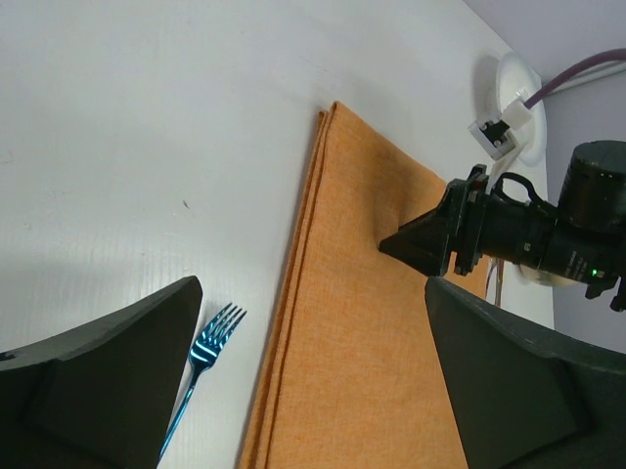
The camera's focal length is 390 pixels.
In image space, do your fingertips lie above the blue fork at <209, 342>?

Yes.

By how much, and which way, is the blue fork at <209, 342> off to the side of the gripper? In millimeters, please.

Estimate: 81 millimeters left.

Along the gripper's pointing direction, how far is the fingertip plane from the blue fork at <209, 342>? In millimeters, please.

I'd say 48 millimeters.

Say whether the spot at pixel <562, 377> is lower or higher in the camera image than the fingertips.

In the camera image, the spot at pixel <562, 377> appears lower than the fingertips.

